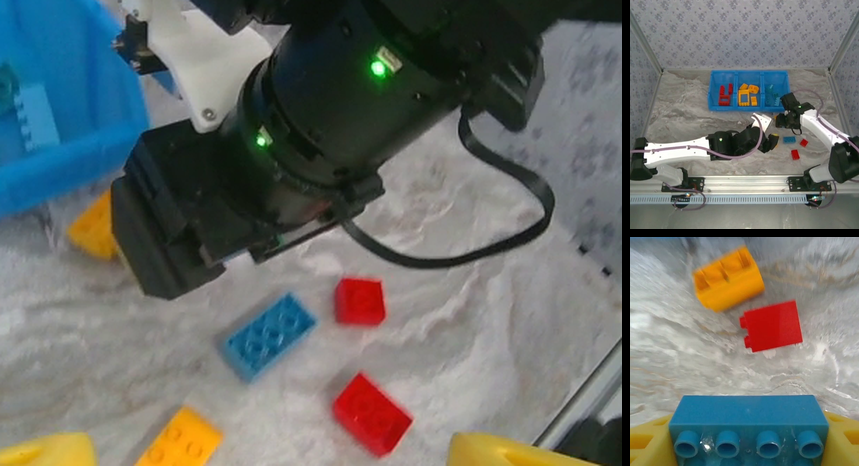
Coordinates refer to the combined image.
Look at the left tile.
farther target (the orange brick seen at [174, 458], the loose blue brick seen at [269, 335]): The loose blue brick.
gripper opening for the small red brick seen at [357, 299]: 37 mm.
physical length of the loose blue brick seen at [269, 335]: 68 mm.
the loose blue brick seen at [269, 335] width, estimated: 33 mm.
